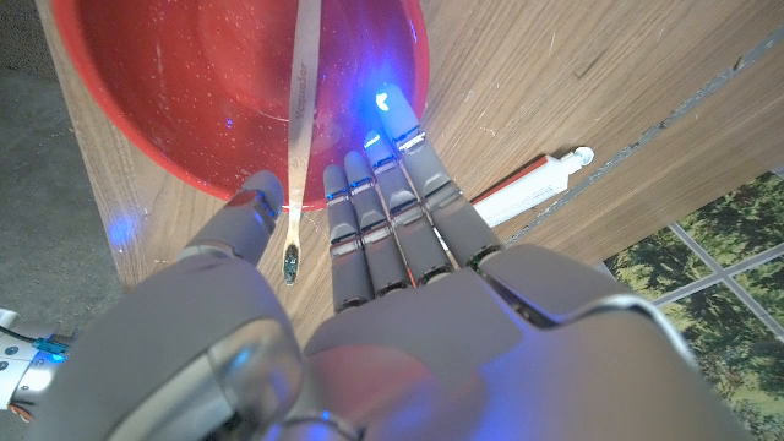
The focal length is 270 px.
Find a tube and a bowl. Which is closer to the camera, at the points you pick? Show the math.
Tube: pixel (532, 184), depth ≈ 27.3 cm
Bowl: pixel (161, 110), depth ≈ 16.2 cm
Compare the depths: 16.2 < 27.3
Closer: bowl
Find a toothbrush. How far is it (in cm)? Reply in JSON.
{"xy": [301, 99], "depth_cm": 16.1}
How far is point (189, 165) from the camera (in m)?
0.172
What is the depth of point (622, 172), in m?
0.325
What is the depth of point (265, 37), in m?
0.167
